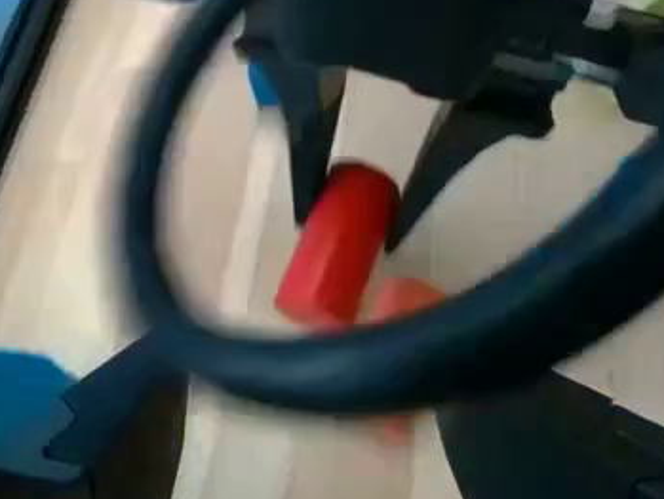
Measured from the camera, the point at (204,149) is 32.5 cm away.
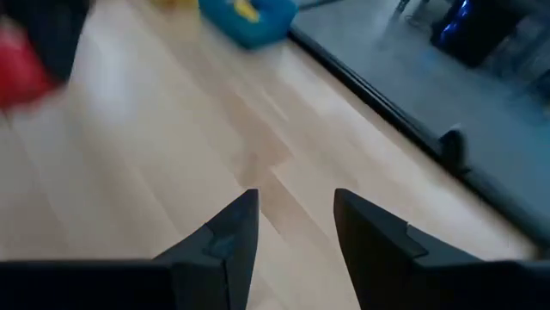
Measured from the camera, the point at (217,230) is 6.9 cm away.
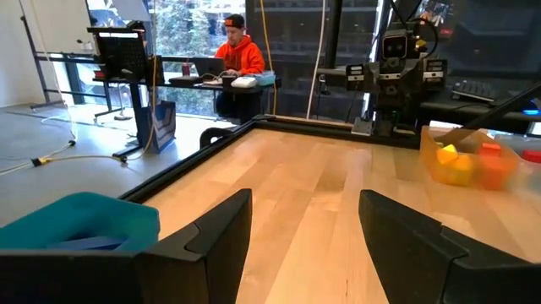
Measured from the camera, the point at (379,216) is 8.7 cm away.
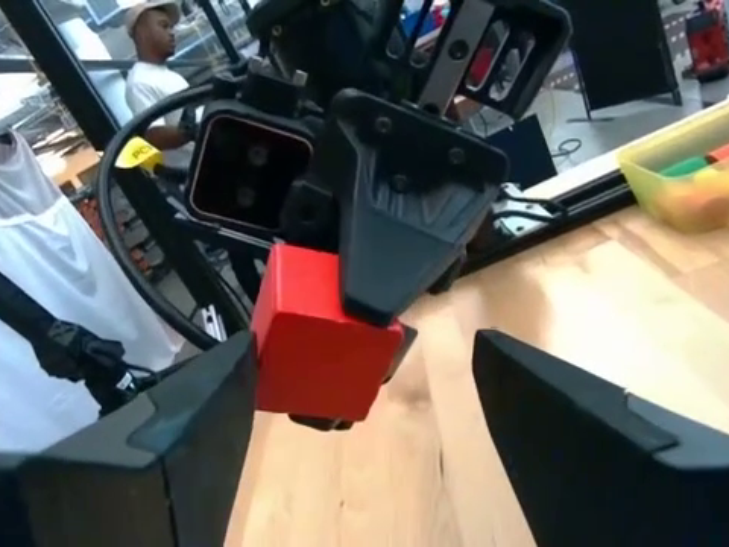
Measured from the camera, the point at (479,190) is 15.9 cm away.
